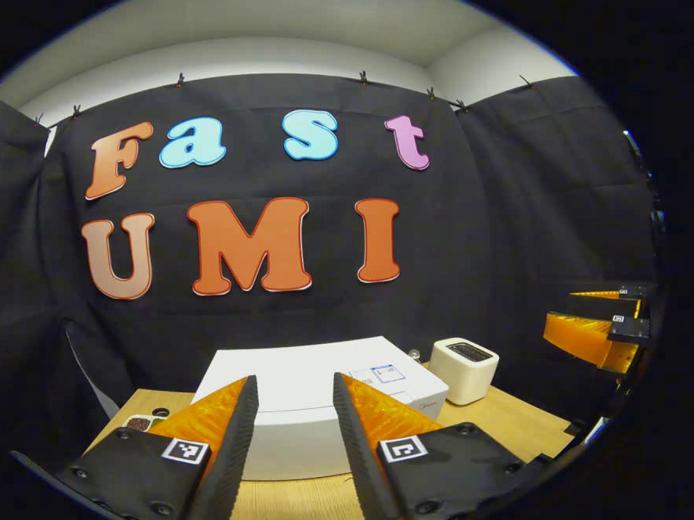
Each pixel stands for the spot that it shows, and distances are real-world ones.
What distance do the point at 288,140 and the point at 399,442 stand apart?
2.852 feet

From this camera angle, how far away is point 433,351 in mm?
693

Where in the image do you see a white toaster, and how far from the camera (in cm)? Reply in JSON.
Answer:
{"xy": [465, 371], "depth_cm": 52.9}

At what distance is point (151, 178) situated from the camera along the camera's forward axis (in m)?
0.581

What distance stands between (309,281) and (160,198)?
1.829 ft

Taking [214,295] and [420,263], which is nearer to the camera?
[214,295]

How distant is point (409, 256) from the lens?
825 mm

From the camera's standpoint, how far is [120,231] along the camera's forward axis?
54.8 centimetres

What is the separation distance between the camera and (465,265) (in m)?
0.898

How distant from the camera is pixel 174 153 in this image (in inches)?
23.82

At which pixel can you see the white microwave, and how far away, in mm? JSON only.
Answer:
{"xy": [297, 374], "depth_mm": 396}

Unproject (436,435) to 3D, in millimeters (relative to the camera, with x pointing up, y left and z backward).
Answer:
(-75, -41, -71)

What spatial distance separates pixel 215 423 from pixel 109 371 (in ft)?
3.528

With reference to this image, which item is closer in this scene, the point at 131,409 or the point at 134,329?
the point at 131,409

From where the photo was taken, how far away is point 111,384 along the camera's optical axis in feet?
1.791

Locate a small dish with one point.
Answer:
[141,423]

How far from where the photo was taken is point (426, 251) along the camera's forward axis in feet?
2.774

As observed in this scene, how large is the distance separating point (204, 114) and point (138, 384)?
1.206m

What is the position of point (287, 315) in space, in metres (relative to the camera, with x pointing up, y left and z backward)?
(-0.190, 0.175, -0.718)

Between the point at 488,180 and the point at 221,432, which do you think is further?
the point at 488,180
